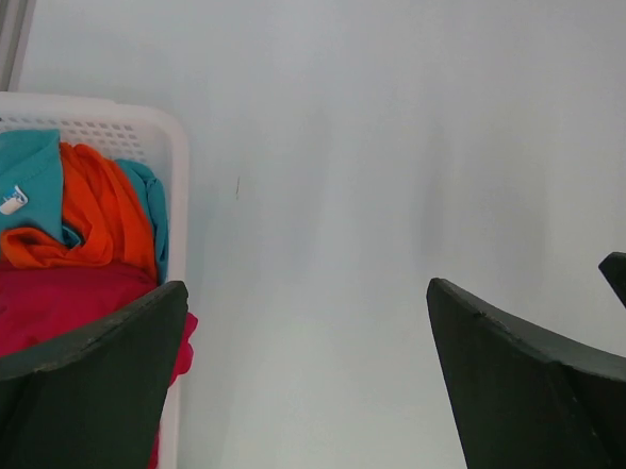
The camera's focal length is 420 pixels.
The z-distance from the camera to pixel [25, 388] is 65 mm.
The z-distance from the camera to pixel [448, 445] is 458 mm.
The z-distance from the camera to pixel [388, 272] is 468 mm.
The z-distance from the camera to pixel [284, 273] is 453 mm.
